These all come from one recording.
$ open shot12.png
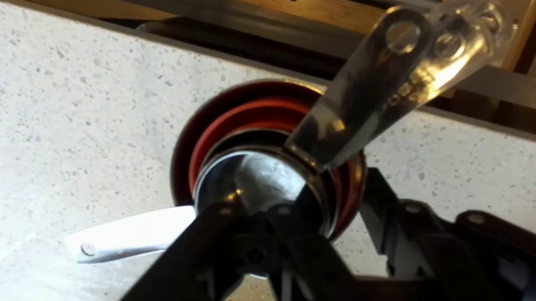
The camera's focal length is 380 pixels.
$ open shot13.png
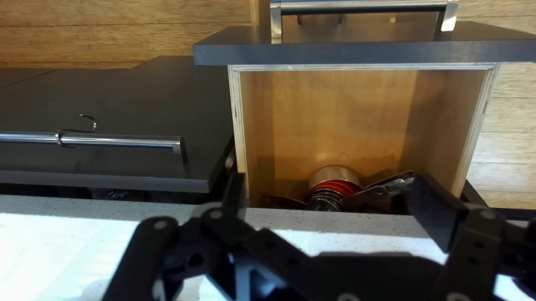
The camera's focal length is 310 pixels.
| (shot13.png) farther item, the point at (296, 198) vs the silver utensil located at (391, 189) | The point at (296, 198). |
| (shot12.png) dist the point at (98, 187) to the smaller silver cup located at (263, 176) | 16.4 centimetres. |
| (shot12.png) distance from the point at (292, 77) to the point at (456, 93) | 11.6 centimetres. |
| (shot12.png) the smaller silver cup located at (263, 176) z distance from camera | 14.3 centimetres. |
